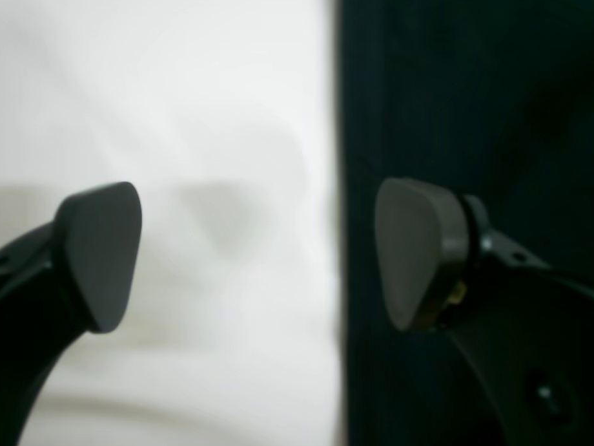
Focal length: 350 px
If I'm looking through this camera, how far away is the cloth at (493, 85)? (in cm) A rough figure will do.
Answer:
That's 18 cm.
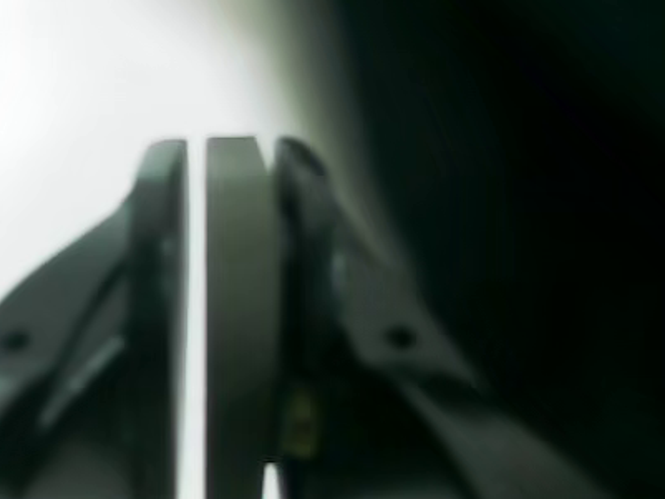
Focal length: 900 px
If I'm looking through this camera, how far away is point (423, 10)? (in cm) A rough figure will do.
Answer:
That's 21 cm.
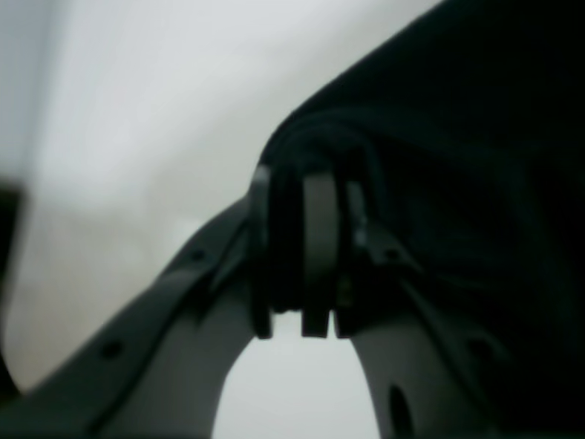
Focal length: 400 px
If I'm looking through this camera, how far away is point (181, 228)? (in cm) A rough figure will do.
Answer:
That's 26 cm.
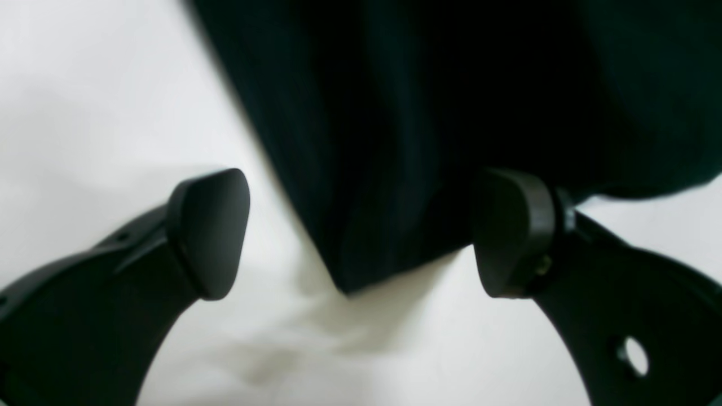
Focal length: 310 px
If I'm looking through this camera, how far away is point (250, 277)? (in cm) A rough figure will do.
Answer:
That's 14 cm.
